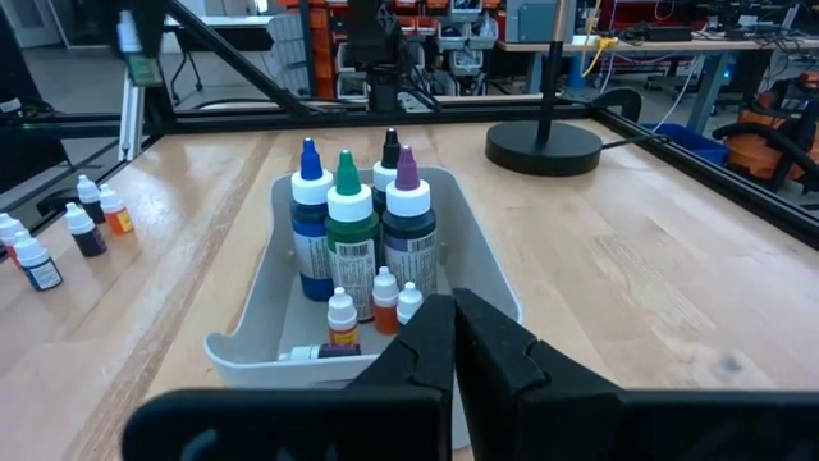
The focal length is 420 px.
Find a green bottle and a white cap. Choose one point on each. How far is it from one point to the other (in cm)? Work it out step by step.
Green bottle: pixel (353, 229), depth ≈ 25.0 cm
White cap: pixel (411, 292), depth ≈ 25.0 cm
Difference in the image plane ≈ 5.1 cm
Depth difference = 25.0 - 25.0 = 0.0 cm
Straight-line distance = √(difference in the image plane² + depth difference²) = √(5.1² + 0.0²) = 5.1 cm
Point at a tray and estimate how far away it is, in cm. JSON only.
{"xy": [283, 324], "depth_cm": 28.5}
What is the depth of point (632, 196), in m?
0.463
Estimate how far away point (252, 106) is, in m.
0.705
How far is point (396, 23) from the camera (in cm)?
62.3
